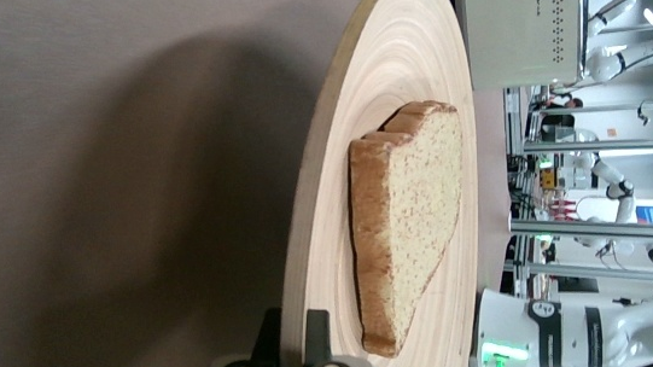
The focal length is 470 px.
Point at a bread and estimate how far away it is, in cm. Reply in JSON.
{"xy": [403, 165], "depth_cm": 21.4}
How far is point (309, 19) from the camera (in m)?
0.304
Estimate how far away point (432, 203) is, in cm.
25.7
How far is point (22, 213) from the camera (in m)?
0.140
